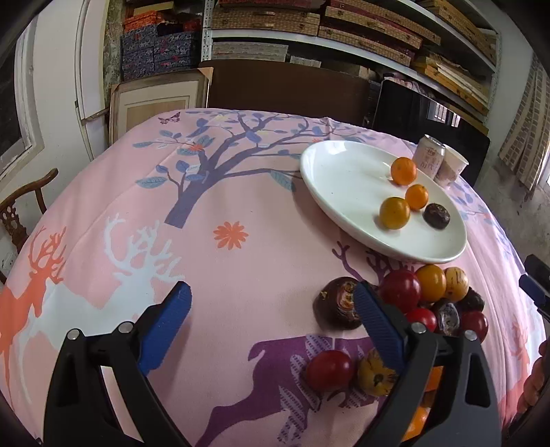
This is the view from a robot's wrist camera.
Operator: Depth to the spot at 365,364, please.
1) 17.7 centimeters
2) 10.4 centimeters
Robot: 2)
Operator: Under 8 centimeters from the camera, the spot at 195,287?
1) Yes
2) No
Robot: 2)
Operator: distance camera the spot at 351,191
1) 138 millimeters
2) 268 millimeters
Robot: 2)
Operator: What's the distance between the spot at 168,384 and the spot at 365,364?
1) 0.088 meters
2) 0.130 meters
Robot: 2)
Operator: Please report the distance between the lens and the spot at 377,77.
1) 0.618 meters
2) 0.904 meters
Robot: 2)
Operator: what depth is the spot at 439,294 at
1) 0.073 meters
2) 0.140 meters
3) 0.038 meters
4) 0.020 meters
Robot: 2)
